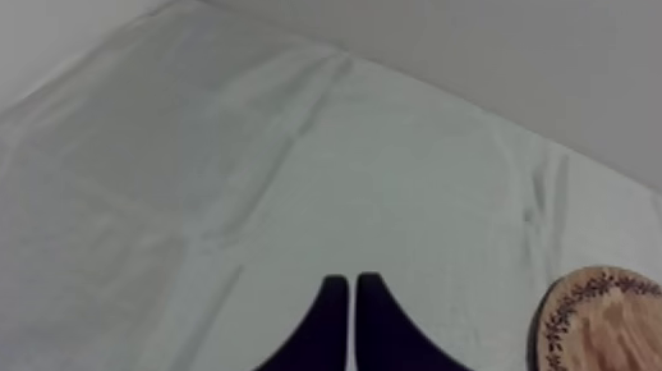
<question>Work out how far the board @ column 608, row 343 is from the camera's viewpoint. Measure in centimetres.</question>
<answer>Around 34.7 centimetres.</answer>
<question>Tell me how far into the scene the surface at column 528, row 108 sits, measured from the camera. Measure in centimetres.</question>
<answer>Looks like 58.2 centimetres.</answer>
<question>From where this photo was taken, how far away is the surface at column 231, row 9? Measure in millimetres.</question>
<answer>Its depth is about 635 millimetres.</answer>
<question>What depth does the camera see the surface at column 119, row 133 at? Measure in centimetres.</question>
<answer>Close to 41.5 centimetres.</answer>
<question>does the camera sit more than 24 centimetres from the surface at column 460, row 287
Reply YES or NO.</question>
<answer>YES.</answer>
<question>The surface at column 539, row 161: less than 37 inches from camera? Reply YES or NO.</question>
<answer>YES.</answer>
